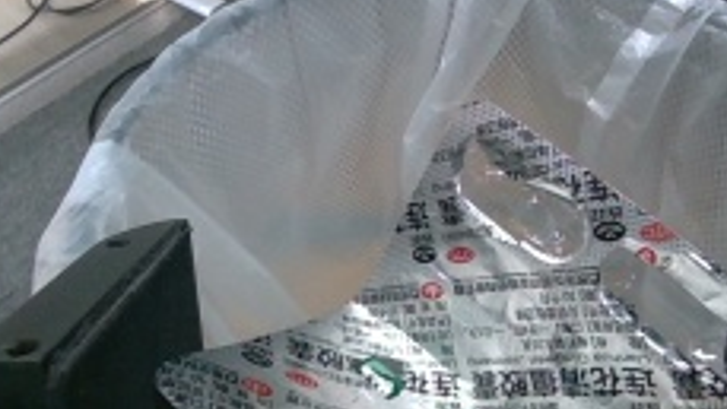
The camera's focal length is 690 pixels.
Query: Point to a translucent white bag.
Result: <290, 128>
